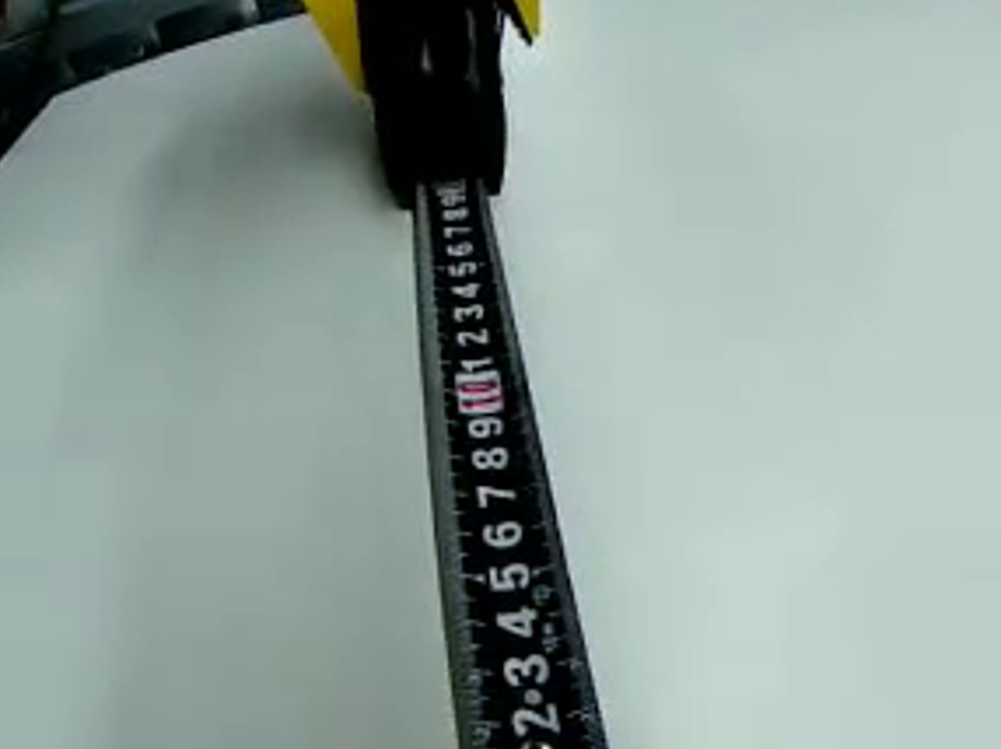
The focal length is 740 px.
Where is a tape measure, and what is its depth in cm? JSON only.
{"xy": [530, 722], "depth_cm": 12.3}
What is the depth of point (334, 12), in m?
0.22
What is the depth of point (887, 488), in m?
0.17
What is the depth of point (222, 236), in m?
0.25
